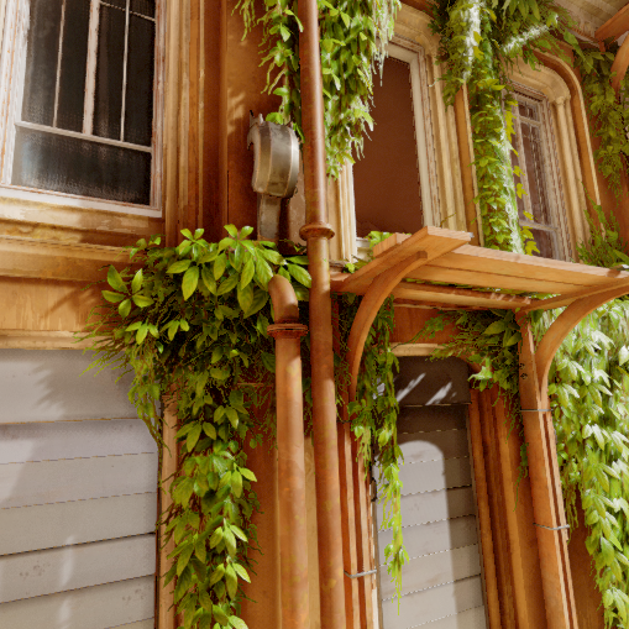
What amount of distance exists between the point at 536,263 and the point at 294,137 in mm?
1905

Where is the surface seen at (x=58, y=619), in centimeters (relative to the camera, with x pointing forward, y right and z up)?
(238, -164, -195)

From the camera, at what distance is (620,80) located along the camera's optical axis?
5800 millimetres

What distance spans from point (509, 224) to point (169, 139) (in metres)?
3.53

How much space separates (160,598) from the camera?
257 cm

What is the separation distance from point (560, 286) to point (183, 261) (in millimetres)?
2983

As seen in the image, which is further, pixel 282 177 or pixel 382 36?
pixel 382 36

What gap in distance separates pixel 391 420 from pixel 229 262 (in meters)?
1.72

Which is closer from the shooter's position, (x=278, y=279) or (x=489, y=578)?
(x=278, y=279)

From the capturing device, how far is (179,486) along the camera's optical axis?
2.45m

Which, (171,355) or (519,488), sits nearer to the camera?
(171,355)

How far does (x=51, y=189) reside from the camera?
3194mm

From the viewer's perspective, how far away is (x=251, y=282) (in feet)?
8.84

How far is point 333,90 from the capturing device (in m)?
3.70

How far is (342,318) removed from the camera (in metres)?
3.11

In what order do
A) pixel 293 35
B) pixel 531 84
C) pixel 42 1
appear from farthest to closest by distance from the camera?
1. pixel 531 84
2. pixel 42 1
3. pixel 293 35

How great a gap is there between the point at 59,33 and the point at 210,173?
1819 millimetres

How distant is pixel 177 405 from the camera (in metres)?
2.63

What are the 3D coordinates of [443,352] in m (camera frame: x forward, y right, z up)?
(3.76, 1.22, -0.38)

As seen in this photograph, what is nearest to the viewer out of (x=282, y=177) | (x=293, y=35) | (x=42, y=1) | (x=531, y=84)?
(x=282, y=177)

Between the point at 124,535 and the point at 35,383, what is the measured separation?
1197 mm

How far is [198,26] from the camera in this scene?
11.7 feet

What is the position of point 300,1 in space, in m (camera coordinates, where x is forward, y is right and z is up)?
(3.32, -0.11, 2.47)
